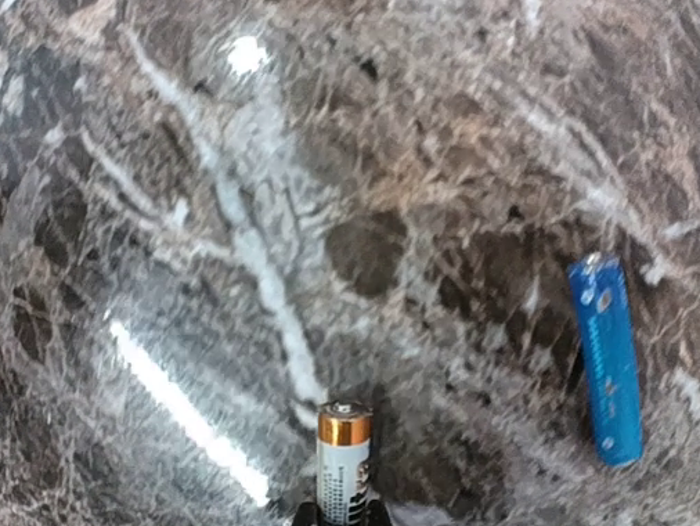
point (251, 521) range from camera ... 9.8 cm
point (122, 379) z distance from camera ... 9.8 cm
farther item, point (628, 402) vs point (69, 417) ... Point (69, 417)
point (4, 33) depth estimate ... 9.4 cm
